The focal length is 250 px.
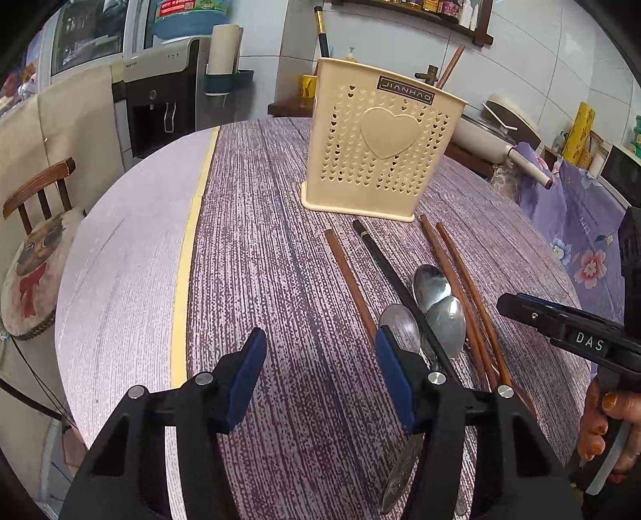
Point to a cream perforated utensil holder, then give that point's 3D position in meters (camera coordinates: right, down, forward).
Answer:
(381, 147), at (0.055, -0.111, 0.201)

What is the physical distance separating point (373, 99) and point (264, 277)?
0.568 feet

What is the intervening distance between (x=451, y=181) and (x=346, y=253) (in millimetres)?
336

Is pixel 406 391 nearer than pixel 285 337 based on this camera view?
Yes

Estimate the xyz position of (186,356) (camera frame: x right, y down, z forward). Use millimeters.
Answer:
(-84, 55, 130)

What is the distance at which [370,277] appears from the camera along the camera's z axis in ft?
0.66

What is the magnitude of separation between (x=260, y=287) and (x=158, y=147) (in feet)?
2.72

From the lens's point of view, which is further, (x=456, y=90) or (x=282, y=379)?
(x=456, y=90)

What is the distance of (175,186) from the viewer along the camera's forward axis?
0.826 feet

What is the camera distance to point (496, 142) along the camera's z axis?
55.5cm

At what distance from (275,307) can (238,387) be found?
3.62 inches

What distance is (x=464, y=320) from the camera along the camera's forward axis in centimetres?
16.6

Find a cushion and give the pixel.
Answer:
(31, 260)

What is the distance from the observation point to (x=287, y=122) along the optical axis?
0.48 m

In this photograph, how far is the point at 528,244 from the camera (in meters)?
0.32

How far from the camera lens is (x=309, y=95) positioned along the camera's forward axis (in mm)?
852

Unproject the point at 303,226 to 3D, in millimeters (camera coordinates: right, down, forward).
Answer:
(-17, -40, 232)

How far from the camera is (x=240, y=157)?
0.32m

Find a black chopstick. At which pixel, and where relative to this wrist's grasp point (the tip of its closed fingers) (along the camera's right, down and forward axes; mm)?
(384, 263), offset (55, -39, 77)

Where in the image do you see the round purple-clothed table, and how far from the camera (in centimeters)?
[261, 239], 21.0 centimeters

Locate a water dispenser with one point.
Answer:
(160, 100)
